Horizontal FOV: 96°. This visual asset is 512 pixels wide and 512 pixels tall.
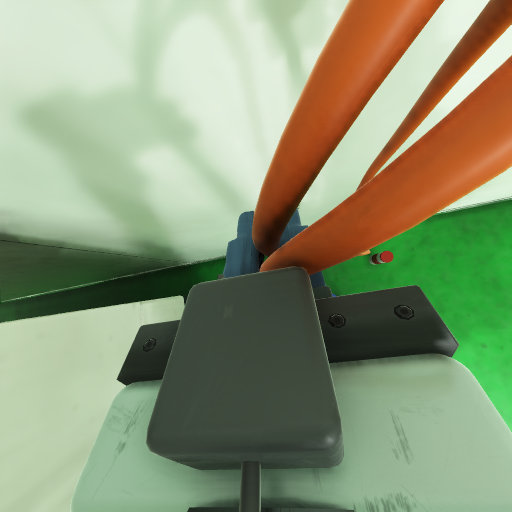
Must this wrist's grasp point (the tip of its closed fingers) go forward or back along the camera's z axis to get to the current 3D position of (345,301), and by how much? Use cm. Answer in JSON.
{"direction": "back", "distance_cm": 8.7}

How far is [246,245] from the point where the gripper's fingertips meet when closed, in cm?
4.1

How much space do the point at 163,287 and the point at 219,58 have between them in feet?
4.905

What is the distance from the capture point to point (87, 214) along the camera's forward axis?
19.46 inches

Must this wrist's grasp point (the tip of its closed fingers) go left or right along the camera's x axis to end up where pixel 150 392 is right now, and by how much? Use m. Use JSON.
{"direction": "left", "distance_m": 0.040}

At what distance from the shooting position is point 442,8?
20.3cm

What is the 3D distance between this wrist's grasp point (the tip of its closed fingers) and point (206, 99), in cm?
19.3

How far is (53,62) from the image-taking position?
19.2cm

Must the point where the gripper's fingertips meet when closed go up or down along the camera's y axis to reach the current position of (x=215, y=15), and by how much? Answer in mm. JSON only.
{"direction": "up", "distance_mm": 167}

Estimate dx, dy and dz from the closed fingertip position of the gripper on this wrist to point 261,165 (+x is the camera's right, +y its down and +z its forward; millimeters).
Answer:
(0, -143, 261)

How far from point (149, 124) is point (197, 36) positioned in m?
0.119

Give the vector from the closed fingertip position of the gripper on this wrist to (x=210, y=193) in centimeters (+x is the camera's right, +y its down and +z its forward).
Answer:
(-10.9, -11.4, 34.1)

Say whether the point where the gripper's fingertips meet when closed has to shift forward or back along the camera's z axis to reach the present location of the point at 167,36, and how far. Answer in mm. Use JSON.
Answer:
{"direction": "forward", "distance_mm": 31}

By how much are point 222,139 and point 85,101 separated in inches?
6.19

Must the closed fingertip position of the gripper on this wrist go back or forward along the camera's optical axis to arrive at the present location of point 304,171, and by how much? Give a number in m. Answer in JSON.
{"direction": "back", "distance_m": 0.106}

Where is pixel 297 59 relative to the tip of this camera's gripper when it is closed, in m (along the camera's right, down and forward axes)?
(0.031, -0.173, 0.070)

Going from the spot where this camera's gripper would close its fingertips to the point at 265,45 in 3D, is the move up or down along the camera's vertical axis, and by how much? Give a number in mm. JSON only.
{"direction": "up", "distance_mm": 170}

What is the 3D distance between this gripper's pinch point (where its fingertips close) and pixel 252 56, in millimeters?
178

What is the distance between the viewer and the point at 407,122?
168mm

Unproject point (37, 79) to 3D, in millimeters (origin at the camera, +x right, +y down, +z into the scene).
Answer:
(-194, -156, 203)
